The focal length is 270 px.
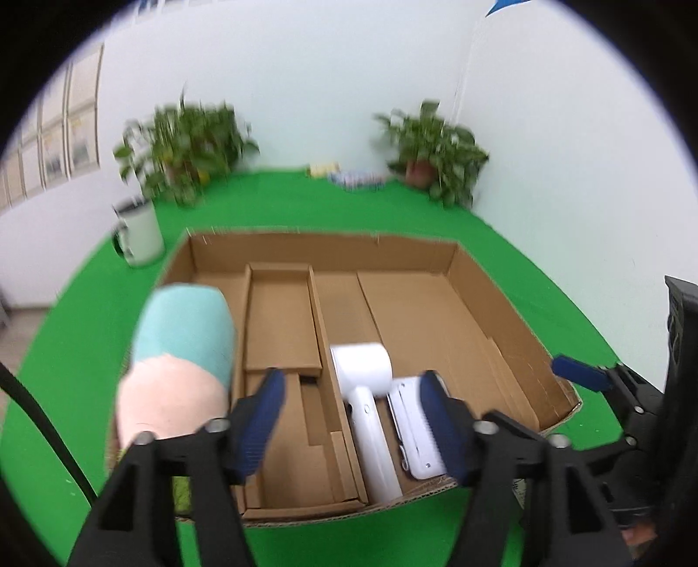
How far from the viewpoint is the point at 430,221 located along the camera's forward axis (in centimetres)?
74.8

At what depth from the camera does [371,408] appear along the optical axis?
8.62 inches

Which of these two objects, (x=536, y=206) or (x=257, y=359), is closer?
(x=257, y=359)

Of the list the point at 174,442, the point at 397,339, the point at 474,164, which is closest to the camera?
the point at 174,442

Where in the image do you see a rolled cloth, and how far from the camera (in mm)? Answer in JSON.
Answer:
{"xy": [180, 353], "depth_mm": 157}

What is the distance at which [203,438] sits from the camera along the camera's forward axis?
0.208 feet

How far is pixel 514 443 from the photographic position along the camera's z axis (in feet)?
0.214

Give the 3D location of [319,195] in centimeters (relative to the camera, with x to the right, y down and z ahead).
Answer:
(-9.9, -32.3, 77.9)

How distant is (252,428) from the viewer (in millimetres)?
76

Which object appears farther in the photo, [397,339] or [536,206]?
[536,206]

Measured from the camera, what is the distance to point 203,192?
0.724 m

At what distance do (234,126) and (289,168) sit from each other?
31.9cm

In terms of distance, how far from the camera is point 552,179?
55.4 centimetres

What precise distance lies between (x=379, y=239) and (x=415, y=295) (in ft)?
0.351

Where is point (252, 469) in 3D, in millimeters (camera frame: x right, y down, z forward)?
(-33, 56, 69)

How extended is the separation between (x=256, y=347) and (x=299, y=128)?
1.036m

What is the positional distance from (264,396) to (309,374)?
0.498 ft

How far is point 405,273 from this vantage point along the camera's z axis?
46.1cm
